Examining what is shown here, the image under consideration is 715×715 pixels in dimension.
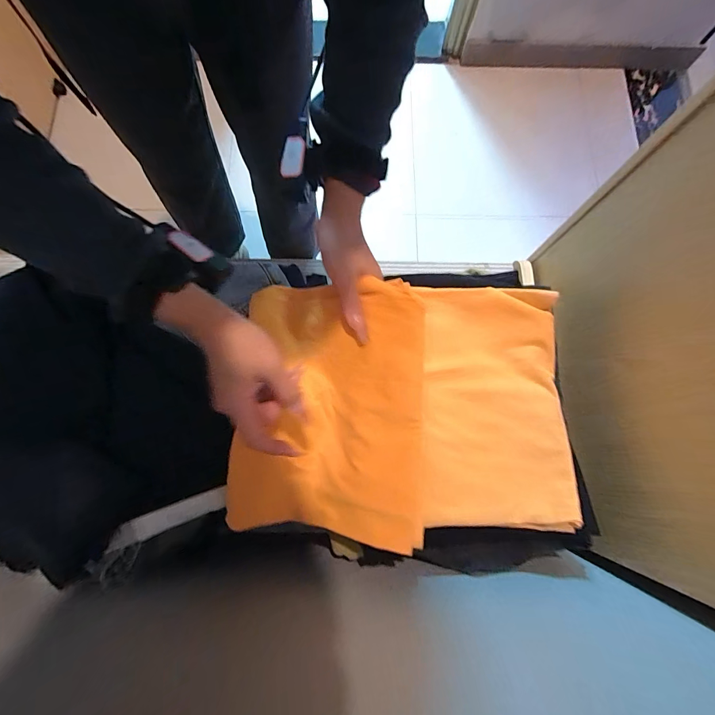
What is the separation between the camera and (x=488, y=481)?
358mm

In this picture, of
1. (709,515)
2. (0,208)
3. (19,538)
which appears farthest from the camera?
(19,538)

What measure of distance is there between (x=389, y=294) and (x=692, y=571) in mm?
351

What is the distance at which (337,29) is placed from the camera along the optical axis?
29.4cm

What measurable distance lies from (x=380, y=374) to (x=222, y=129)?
0.585 m

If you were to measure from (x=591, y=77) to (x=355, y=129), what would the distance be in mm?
1444

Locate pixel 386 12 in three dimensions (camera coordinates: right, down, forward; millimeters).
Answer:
(24, -280, 276)

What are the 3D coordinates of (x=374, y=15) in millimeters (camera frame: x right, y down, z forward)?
(14, -282, 281)

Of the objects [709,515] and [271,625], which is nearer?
[709,515]

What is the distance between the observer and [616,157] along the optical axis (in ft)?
3.936

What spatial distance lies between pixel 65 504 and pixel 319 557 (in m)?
0.281

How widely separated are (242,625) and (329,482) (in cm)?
19.9

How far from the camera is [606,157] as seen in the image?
1.212 metres

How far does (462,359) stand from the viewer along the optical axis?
1.268 ft

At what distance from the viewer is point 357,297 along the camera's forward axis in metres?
0.345

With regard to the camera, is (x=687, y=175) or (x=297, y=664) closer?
(x=687, y=175)

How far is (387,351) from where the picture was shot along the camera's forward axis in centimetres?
34.7

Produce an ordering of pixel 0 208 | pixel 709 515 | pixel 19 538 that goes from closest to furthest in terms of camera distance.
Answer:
pixel 0 208
pixel 709 515
pixel 19 538

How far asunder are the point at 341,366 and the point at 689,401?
330 millimetres

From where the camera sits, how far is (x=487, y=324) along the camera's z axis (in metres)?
0.383

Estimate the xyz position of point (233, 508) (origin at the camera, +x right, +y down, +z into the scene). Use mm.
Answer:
(-121, 148, 330)

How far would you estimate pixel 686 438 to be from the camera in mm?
319

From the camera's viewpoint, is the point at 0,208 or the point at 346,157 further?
the point at 346,157
